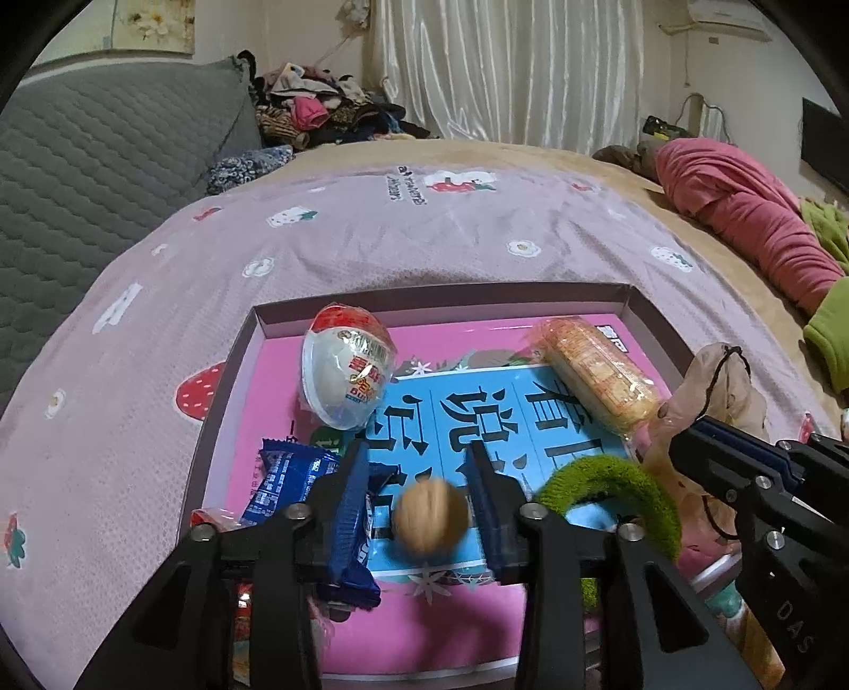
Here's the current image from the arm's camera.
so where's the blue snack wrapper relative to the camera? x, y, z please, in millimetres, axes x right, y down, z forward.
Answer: [-54, 50, 131]
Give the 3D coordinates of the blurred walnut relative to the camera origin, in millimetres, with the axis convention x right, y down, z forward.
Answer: [5, 59, 117]
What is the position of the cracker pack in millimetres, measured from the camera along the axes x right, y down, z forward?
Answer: [105, 5, 168]
